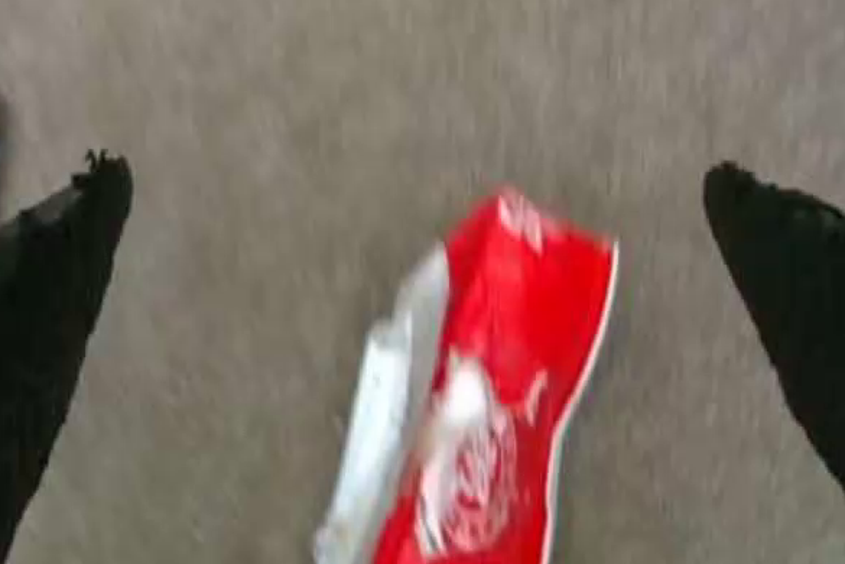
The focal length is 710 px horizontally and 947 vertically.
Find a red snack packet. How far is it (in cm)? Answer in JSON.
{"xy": [432, 547], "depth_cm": 23.2}
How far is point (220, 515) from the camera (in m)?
0.277
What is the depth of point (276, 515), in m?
0.275
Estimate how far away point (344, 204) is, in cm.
30.5
